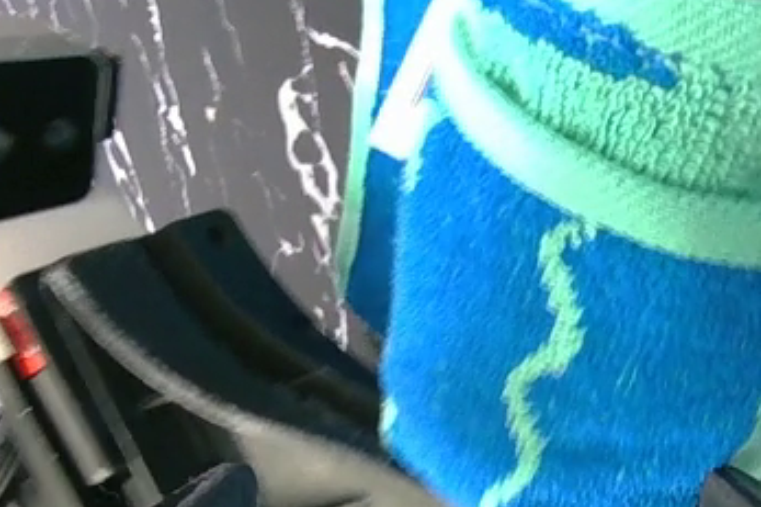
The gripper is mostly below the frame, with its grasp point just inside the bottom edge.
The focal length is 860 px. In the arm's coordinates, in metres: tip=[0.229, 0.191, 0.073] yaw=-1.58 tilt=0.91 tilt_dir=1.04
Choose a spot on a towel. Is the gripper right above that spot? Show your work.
Towel: at (687, 108)
Spot straight below the gripper: (692, 371)
Offset right in the image ≈ 0.030 m
Offset up in the image ≈ 0.065 m
Image right, in the arm's axes = (cos(yaw), sin(yaw)) = (cos(-1.58), sin(-1.58)) = (-0.009, -1.000)
Image up, in the arm's axes = (-sin(yaw), cos(yaw)) = (1.000, -0.009)
Move = offset right × image right + offset up × image up = 0.030 × (-0.009, -1.000) + 0.065 × (1.000, -0.009) = (0.065, -0.031) m
New position = tip + move = (0.229, 0.191) + (0.065, -0.031) = (0.294, 0.160) m
Distance to move = √(0.065² + (-0.031)²) = 0.072 m
Lined up (within 0.02 m)? 0.072 ≥ 0.02, so no
